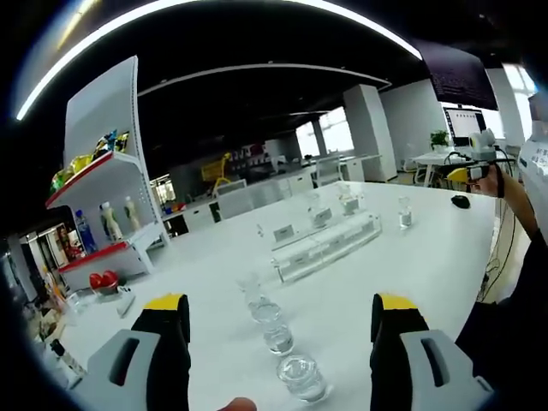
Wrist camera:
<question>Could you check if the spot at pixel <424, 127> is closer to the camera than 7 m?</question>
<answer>yes</answer>
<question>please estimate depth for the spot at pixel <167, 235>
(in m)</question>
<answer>0.93 m</answer>
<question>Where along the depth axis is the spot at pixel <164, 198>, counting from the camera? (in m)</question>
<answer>4.29 m</answer>
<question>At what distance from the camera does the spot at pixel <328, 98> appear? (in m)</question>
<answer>4.36 m</answer>
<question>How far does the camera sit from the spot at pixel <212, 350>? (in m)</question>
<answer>0.24 m</answer>
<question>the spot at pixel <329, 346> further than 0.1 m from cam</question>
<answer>yes</answer>
